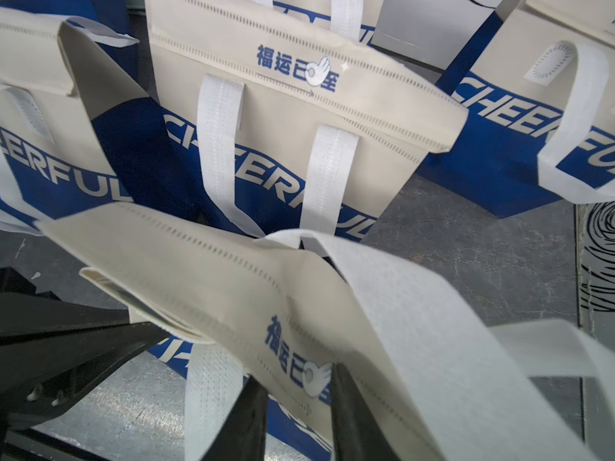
Estimate the camera's range to the spot at (369, 98). (Unit: inches)
Answer: 5.9 inches
Estimate the camera's range to the spot at (273, 30). (Unit: inches)
Answer: 5.8 inches
Estimate the camera's range to the spot at (163, 113). (Unit: inches)
Answer: 8.1 inches
Estimate the camera's range to the spot at (125, 148). (Unit: inches)
Answer: 8.3 inches
